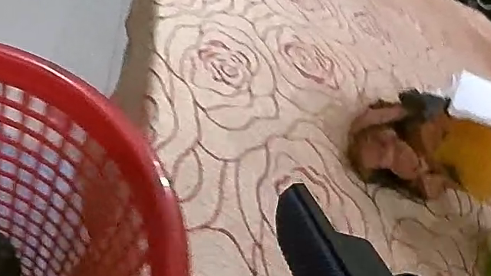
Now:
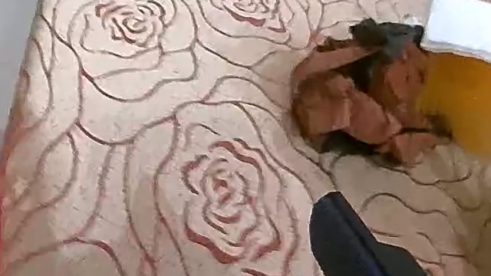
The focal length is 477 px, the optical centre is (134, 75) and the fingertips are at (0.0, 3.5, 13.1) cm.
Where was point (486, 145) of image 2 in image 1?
[484, 191]
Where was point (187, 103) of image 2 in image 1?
[274, 136]
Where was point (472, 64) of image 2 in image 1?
[482, 129]
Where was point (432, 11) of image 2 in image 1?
[457, 87]
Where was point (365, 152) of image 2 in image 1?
[397, 186]
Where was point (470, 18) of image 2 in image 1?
[485, 95]
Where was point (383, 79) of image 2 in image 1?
[417, 134]
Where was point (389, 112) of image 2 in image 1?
[422, 158]
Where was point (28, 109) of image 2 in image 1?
[160, 127]
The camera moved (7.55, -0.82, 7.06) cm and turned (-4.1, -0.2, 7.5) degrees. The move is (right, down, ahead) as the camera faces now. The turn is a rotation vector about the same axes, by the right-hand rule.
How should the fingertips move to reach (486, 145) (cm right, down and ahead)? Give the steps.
Match in image 1: (484, 191)
Lens distortion: too large to triangulate
Depth ≈ 21.3 cm
Right of the camera ≈ 19.9 cm
Down from the camera ≈ 4.0 cm
From the fingertips = (right, down, depth) - fingertips = (19.9, 4.0, 21.3) - (0.0, 3.5, 13.1) = (19.9, 0.5, 8.2) cm
Is that point where the fingertips would close? no
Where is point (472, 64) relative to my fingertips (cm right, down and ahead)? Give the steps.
Match in image 1: (482, 129)
Lens distortion: too large to triangulate
Depth ≈ 21.0 cm
Right of the camera ≈ 18.2 cm
Down from the camera ≈ -0.6 cm
From the fingertips = (right, down, depth) - fingertips = (18.2, -0.6, 21.0) - (0.0, 3.5, 13.1) = (18.2, -4.1, 7.9) cm
Is that point where the fingertips would close? no
